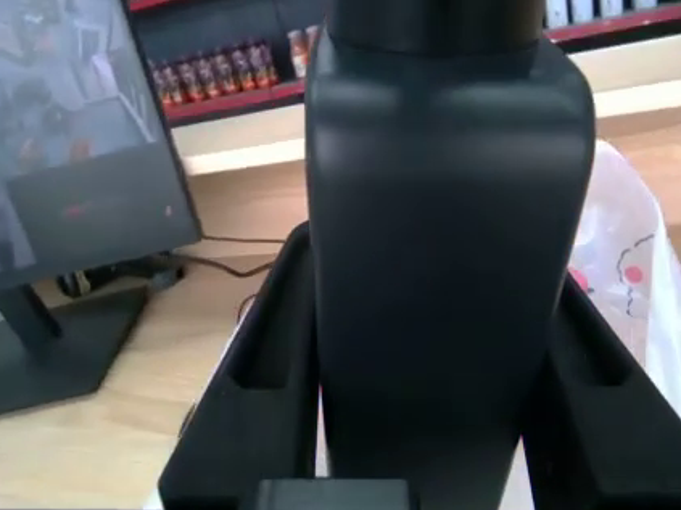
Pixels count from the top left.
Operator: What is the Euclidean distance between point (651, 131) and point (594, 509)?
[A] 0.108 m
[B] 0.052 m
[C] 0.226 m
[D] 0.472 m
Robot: D
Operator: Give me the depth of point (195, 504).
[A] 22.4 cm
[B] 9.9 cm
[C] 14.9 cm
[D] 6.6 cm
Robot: D
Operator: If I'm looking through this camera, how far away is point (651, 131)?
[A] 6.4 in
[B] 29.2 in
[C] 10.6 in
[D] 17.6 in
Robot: D
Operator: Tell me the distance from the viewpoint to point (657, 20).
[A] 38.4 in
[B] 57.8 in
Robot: B
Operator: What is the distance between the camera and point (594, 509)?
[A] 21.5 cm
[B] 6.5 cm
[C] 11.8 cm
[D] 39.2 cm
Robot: B
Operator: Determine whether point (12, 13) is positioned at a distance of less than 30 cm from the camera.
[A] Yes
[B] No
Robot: B
